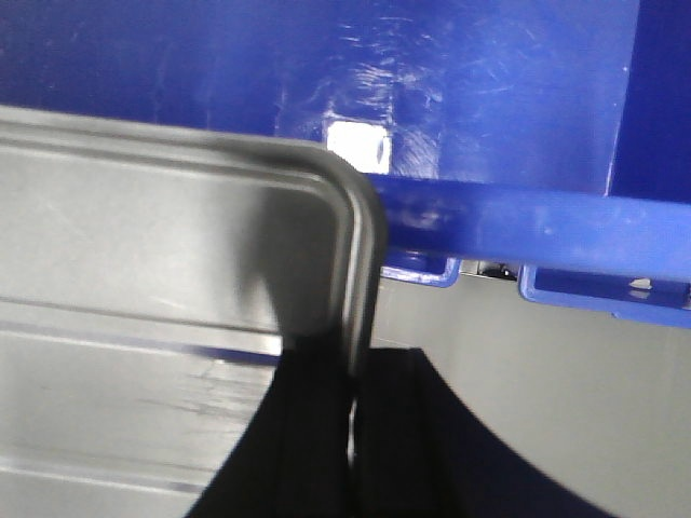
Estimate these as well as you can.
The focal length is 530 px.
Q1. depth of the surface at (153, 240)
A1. 12.5 centimeters

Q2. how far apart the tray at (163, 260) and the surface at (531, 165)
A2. 21.2 centimeters

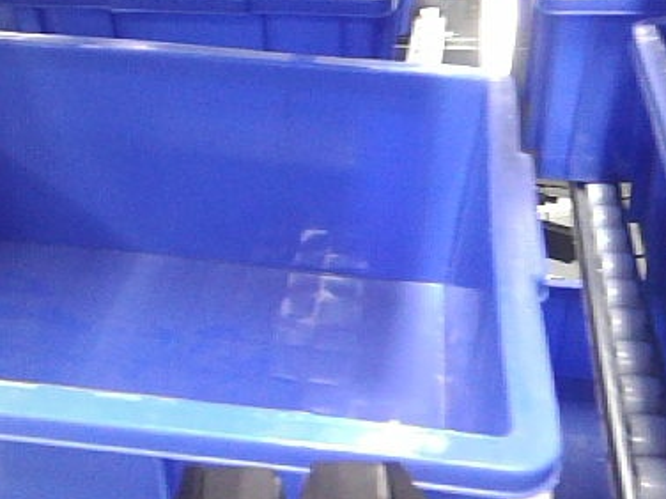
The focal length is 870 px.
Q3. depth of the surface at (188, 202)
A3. 66.4 centimeters

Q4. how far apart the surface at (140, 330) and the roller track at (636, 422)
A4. 33.1 centimeters

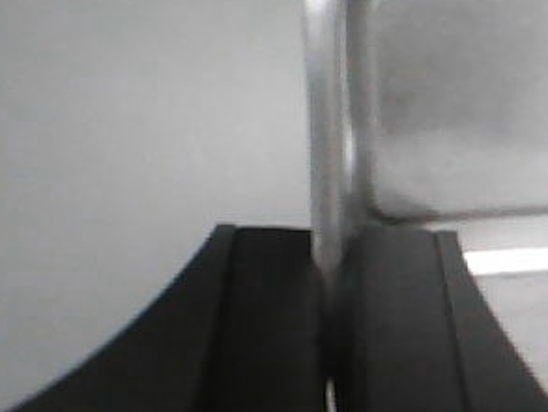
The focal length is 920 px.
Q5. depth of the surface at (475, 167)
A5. 14.4 centimeters

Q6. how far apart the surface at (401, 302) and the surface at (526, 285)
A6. 6.7 centimeters

